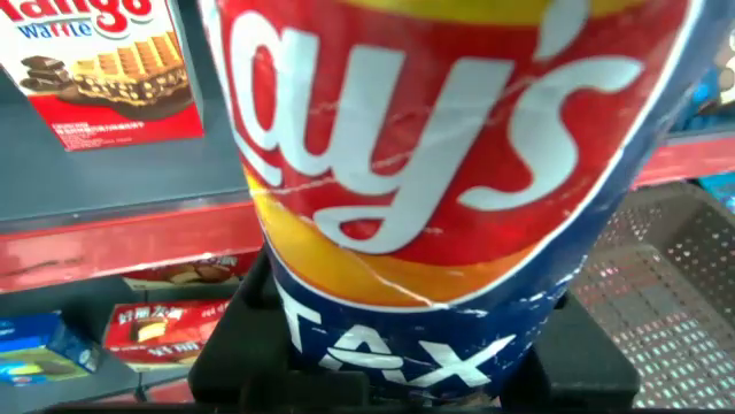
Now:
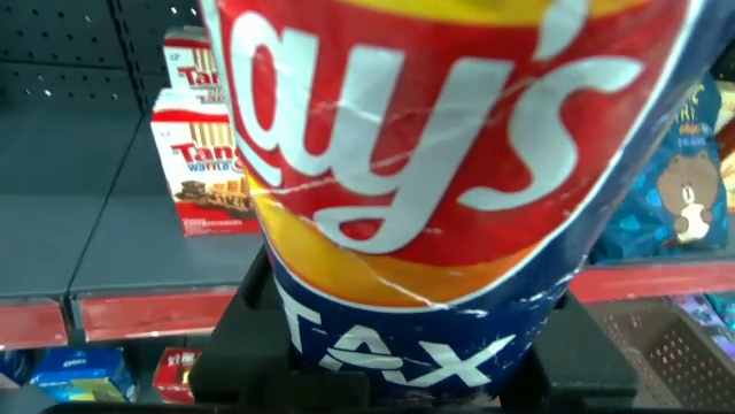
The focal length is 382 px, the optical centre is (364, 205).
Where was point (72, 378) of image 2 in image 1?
[2, 351]
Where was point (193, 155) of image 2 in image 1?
[19, 8]
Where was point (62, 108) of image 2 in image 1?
out of view
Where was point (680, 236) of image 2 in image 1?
[722, 95]
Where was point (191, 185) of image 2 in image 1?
[40, 65]
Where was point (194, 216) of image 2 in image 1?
[69, 120]
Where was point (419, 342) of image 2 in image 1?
on the gripper
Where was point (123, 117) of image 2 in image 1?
out of view
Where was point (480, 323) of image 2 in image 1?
on the gripper
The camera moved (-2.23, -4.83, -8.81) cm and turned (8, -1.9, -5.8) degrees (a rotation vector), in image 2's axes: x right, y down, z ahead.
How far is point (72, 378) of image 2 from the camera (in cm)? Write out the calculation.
In image 1: (2, 351)
Lens distortion: small
Corrected for the turn = (2, 351) rotated by (-8, 1.9, 5.8) degrees = (-10, 371)
Disparity in x = -10 - 72 = -82 px
Pixels from centre = -10 - 364 = -374 px
Depth = (focal length × move right - pixels from centre × move ahead) / disparity = (382 × (-2.23) - (-374) × (-8.81)) / (-82) = (-851.86 - 3294.94) / (-82) = -4146.8 / (-82) = 50.6 cm
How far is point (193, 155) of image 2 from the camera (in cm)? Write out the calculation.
In image 1: (19, 8)
Lens distortion: small
Corrected for the turn = (19, 8) rotated by (-8, 1.9, 5.8) degrees = (79, 46)
Disparity in x = 79 - 193 = -114 px
Pixels from centre = 79 - 364 = -285 px
Depth = (focal length × move right - pixels from centre × move ahead) / disparity = (382 × (-2.23) - (-285) × (-8.81)) / (-114) = (-851.86 - 2510.85) / (-114) = -3362.71 / (-114) = 29.5 cm
